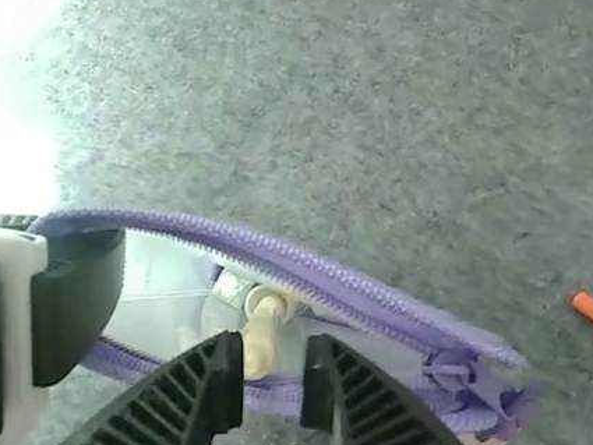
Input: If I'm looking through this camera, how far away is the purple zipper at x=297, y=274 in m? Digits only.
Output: 0.143
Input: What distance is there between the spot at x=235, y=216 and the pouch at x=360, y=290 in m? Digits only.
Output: 0.238
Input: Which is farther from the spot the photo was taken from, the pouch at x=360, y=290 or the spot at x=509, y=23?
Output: spot at x=509, y=23
